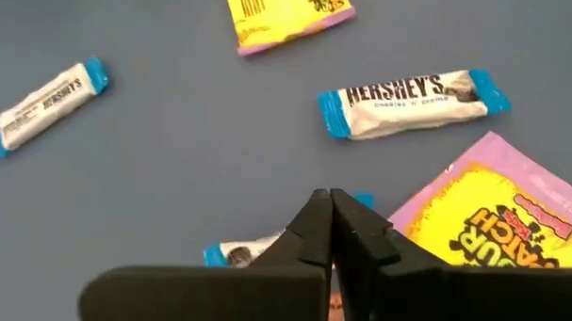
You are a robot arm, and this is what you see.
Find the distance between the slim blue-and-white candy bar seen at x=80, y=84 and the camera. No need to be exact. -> around 215mm
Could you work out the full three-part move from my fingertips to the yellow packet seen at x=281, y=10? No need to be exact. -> 26mm to the left, 76mm up and 123mm forward
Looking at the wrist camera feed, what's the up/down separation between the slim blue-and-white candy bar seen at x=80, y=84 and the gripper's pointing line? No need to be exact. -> 29mm up
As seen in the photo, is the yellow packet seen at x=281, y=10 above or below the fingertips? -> above
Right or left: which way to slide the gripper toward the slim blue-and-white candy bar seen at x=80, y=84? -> left
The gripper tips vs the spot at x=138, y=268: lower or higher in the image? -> higher
